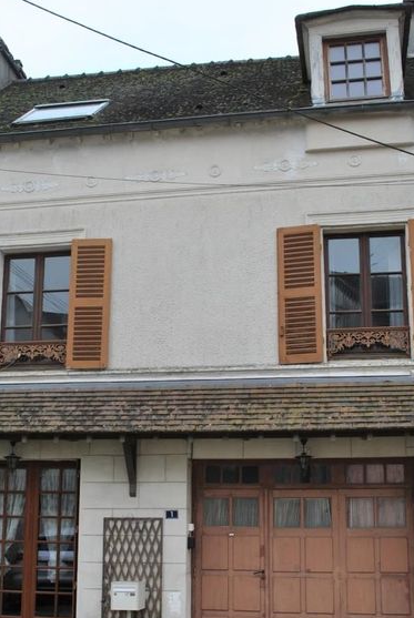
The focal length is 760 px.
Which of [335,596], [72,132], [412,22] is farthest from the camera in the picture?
[412,22]

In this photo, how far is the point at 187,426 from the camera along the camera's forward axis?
824cm

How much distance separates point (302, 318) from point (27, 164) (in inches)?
168

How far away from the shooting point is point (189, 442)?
351 inches

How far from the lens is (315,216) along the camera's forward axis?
954 centimetres

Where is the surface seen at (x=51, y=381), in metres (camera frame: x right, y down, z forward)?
(-1.96, 0.91, 9.45)

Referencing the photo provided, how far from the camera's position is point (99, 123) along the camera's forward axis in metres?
10.5

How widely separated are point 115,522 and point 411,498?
346cm

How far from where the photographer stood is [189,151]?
32.8ft

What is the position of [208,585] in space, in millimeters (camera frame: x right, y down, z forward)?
(16, 3270, 8741)

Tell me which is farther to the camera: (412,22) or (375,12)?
(412,22)

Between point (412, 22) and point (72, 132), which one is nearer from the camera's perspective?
point (72, 132)

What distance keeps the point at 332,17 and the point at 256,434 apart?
223 inches

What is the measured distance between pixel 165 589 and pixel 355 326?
3854 millimetres

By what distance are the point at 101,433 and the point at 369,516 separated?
128 inches

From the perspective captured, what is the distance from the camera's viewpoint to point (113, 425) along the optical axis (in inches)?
331

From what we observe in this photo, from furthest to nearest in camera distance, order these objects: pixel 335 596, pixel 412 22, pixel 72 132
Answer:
pixel 412 22 > pixel 72 132 > pixel 335 596

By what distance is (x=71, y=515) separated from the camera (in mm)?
9227

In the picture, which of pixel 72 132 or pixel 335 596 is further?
pixel 72 132

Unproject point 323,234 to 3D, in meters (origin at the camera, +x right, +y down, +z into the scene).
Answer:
(1.44, -0.91, 9.62)

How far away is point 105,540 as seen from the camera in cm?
878

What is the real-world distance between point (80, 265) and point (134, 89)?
3.86 metres

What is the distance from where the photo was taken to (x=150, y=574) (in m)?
8.61
